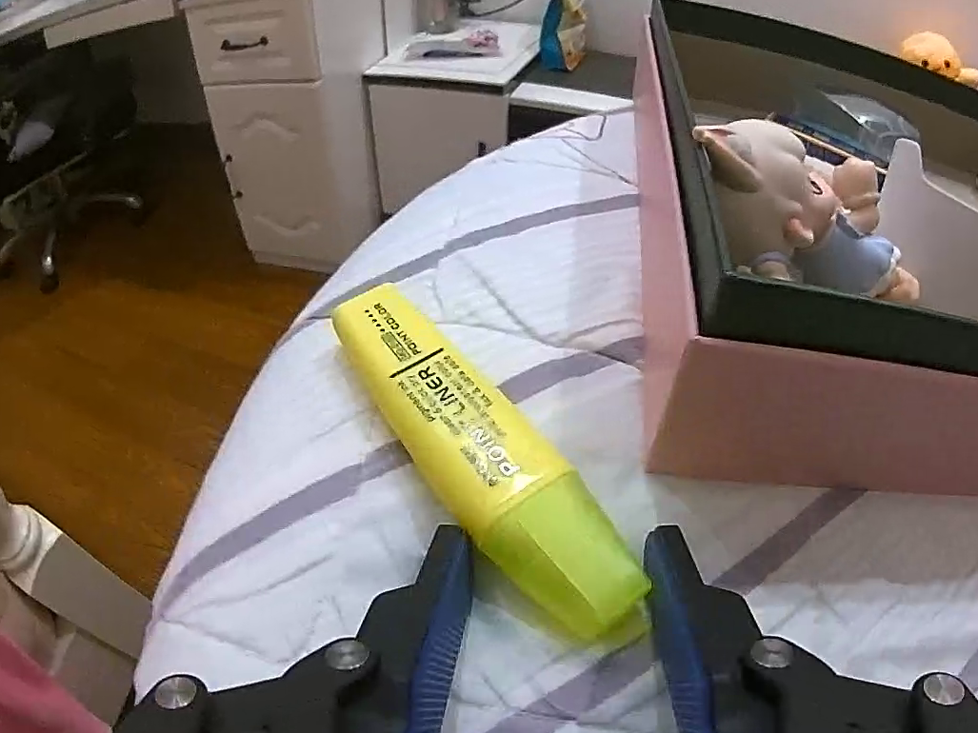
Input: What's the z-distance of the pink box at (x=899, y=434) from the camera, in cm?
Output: About 12 centimeters
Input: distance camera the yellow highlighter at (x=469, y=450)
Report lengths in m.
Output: About 0.12 meters
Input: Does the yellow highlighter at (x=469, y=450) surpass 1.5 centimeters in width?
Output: Yes
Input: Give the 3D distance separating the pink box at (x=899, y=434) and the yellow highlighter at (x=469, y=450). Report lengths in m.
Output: About 0.10 meters
